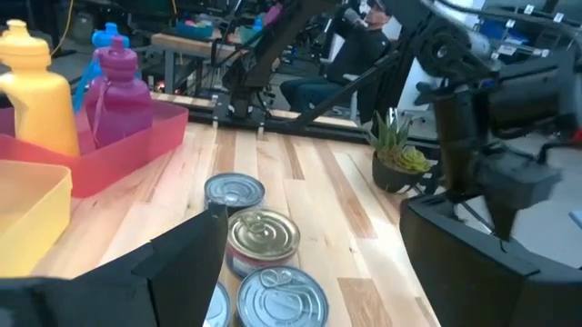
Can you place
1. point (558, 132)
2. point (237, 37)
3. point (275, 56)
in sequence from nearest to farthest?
point (558, 132), point (275, 56), point (237, 37)

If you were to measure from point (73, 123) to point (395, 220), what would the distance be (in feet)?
1.66

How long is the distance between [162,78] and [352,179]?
220.3cm

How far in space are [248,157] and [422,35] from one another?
0.37m

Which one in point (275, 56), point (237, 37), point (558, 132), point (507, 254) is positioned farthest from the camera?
point (237, 37)

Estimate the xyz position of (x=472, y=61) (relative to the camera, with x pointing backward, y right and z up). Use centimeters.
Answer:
(-31.2, 19.2, 11.3)

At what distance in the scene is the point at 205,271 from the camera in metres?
0.08

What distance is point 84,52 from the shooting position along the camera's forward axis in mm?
3615

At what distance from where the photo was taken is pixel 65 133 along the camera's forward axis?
39.5 cm

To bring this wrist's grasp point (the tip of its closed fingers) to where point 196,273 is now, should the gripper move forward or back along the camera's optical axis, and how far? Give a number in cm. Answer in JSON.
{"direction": "back", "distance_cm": 3.2}

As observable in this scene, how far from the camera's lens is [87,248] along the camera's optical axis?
0.32 m

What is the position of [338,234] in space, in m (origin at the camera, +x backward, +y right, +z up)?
(-0.429, 0.067, -0.100)

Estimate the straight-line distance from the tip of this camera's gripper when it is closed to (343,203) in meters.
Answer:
0.41

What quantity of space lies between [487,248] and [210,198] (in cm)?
36.0

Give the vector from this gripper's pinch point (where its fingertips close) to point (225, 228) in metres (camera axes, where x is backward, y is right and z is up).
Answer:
(0.008, -0.033, -0.002)

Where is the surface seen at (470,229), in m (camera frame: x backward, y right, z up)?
(-0.083, 0.050, -0.018)

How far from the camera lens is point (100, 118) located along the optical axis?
0.40 metres

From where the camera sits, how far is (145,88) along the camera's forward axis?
44.0 centimetres

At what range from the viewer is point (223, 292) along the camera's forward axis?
0.886 ft

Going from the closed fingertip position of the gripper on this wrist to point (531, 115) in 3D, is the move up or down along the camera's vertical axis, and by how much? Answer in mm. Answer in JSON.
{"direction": "up", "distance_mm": 68}

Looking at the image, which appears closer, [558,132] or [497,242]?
[497,242]

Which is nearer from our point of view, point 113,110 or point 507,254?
point 507,254

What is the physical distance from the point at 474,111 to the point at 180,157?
0.46 metres

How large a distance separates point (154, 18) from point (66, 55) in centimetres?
122.2

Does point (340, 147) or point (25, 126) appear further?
point (340, 147)

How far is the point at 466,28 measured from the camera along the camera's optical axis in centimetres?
32.9

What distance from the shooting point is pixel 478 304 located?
70 millimetres
